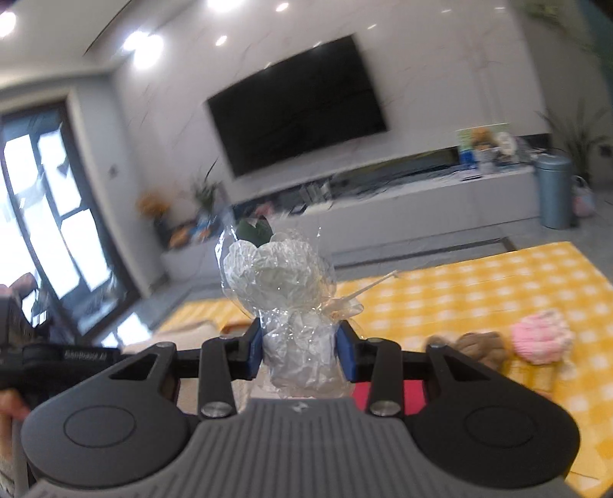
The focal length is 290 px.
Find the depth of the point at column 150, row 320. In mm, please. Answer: roughly 1928 mm
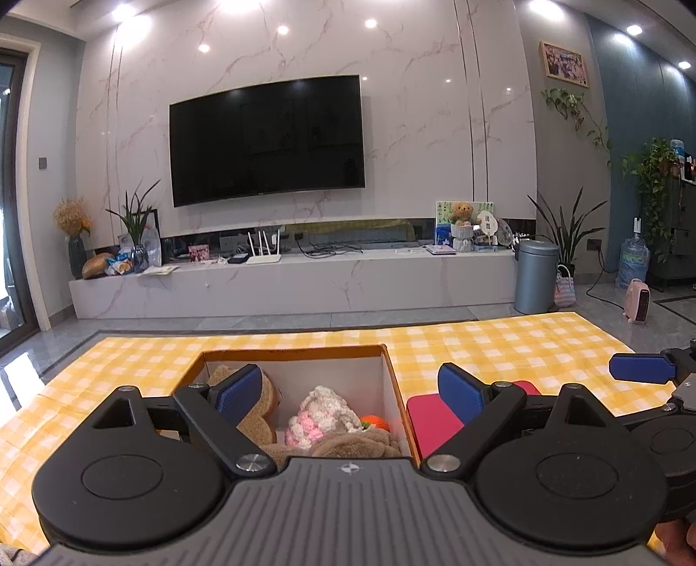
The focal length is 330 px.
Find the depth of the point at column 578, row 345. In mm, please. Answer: roughly 491 mm
